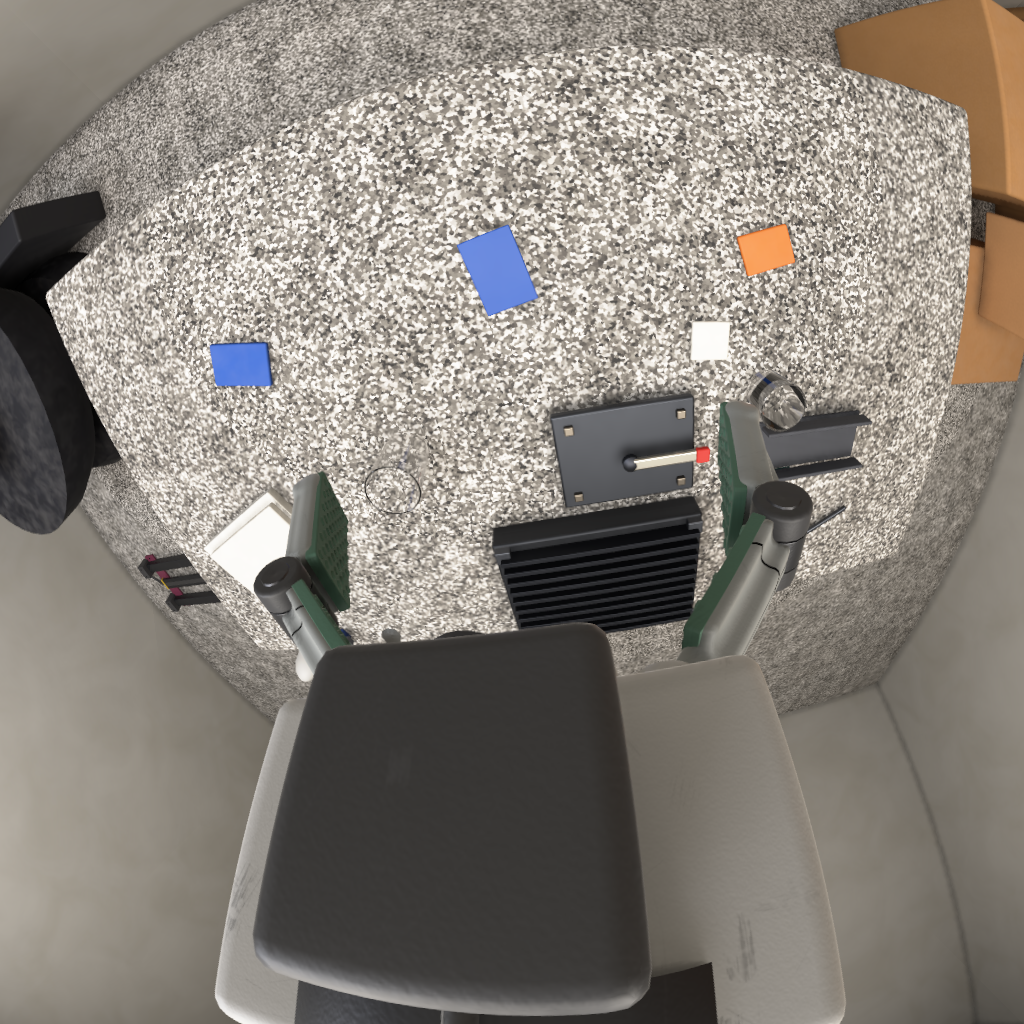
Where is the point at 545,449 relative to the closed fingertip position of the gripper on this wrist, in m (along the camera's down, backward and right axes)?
(-0.064, -0.439, 0.040)

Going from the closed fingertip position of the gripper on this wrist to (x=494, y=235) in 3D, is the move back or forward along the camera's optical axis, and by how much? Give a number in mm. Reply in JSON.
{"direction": "forward", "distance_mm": 271}

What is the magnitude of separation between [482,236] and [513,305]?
8.6cm

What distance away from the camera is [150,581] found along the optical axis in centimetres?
167.4

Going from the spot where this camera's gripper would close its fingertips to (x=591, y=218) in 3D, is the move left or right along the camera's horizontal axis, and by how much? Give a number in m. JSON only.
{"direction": "right", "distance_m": 0.081}

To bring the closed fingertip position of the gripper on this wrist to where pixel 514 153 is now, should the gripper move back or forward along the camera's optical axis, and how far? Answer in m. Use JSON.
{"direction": "forward", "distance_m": 0.217}

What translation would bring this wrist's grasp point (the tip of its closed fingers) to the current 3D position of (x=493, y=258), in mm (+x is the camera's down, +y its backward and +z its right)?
(-254, -287, -23)

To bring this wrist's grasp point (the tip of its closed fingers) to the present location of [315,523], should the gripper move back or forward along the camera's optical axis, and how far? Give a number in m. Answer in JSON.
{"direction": "back", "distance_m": 0.026}

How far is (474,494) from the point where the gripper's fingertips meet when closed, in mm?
487

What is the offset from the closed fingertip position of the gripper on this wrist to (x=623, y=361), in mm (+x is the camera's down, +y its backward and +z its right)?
(-162, -363, 130)

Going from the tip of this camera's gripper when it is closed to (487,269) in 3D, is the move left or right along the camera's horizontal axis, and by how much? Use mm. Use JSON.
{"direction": "left", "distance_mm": 29}

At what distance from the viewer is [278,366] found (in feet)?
1.693

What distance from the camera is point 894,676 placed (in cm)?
213.6

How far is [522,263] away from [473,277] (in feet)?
0.181

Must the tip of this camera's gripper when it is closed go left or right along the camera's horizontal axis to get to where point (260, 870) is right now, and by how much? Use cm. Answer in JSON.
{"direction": "left", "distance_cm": 3.7}

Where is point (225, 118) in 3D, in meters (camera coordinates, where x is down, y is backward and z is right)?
(-0.955, -0.676, -0.695)

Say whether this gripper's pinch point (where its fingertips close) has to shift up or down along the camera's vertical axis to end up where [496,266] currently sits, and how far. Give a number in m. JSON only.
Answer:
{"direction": "up", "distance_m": 0.247}

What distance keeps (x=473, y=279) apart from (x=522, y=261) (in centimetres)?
5.7

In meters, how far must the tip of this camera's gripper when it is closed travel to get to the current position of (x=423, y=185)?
0.412

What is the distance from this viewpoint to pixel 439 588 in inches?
29.91
